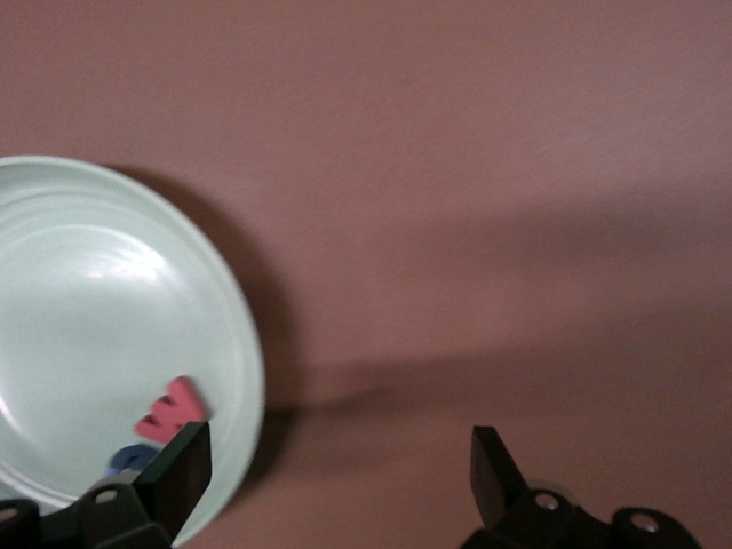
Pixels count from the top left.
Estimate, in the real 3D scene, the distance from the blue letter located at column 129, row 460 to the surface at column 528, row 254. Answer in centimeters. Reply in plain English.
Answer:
I get 22.6 cm.
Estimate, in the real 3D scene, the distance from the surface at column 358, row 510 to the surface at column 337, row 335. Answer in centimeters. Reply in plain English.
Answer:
I get 9.5 cm.
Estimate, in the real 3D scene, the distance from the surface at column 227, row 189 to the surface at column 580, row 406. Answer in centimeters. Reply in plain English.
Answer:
I get 20.6 cm.
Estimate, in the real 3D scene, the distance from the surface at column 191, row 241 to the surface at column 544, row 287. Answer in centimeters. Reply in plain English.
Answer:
I get 16.7 cm.
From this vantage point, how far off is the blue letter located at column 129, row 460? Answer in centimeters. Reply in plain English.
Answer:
Roughly 22.6 cm.
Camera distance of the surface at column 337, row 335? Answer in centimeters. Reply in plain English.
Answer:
Roughly 22.1 cm from the viewpoint.
